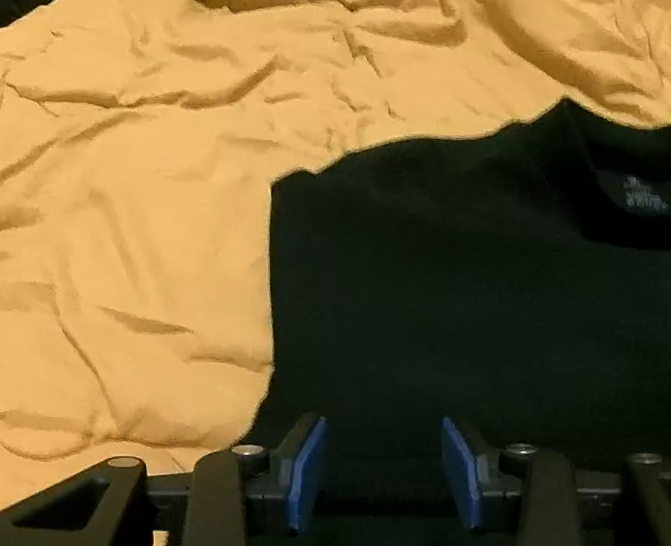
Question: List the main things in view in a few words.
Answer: black garment, rumpled yellow fabric, gripper fingers

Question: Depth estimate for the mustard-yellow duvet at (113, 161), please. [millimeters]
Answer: 392

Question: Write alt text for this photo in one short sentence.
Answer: A two-fingered gripper with blue pads hovers over a black garment laid on wrinkled yellow fabric.

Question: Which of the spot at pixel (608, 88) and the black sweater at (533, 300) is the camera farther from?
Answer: spot at pixel (608, 88)

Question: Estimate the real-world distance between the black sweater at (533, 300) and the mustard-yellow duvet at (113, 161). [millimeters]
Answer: 303

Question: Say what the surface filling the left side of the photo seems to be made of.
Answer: soft woven cloth, perhaps cotton

